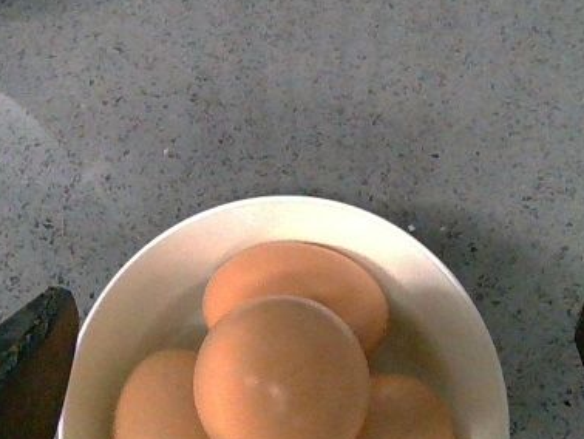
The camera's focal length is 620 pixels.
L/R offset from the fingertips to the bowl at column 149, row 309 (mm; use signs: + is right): -45
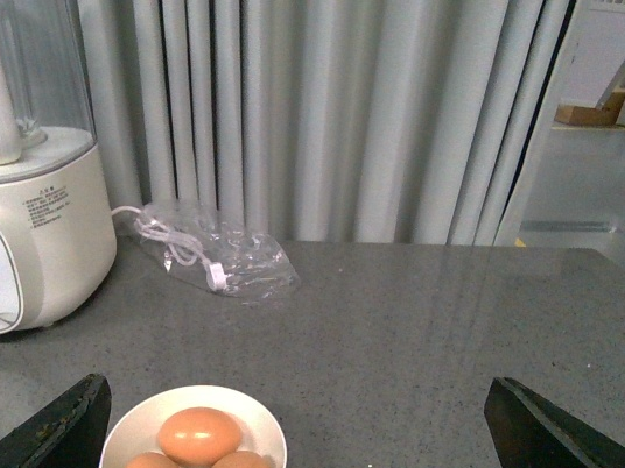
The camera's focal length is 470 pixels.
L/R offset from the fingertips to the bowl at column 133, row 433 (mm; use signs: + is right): -91
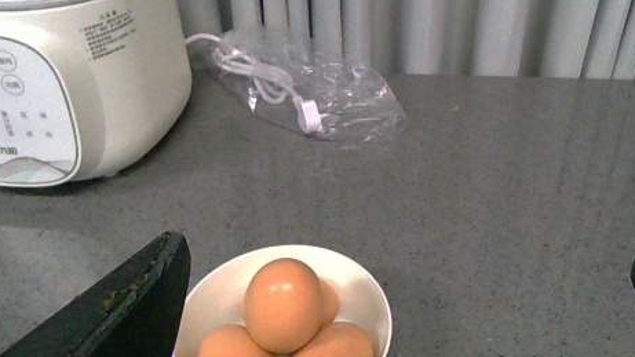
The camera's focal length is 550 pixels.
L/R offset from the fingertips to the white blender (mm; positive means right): -226
